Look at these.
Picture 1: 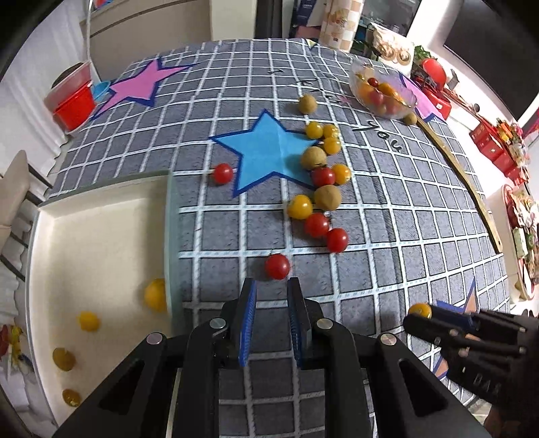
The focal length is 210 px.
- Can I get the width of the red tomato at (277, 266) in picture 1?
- 0.8 inches
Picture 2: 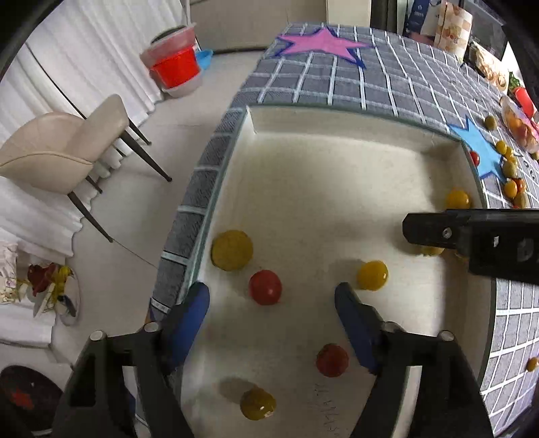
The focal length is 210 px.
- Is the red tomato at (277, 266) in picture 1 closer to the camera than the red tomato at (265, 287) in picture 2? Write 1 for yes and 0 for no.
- 0
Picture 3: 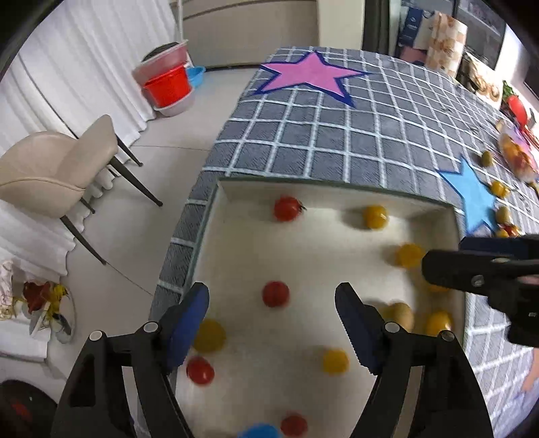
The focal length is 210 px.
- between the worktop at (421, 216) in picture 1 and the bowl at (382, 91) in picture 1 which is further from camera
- the bowl
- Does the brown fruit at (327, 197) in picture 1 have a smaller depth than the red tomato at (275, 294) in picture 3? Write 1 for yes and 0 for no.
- 0
